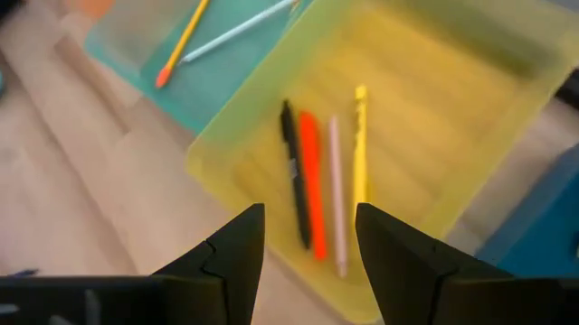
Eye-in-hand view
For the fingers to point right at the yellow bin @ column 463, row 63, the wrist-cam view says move up.
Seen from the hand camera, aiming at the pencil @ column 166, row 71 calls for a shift up.
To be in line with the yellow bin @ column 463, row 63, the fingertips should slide 15.6 cm to the right.
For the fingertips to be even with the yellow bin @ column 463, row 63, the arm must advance 19.8 cm.
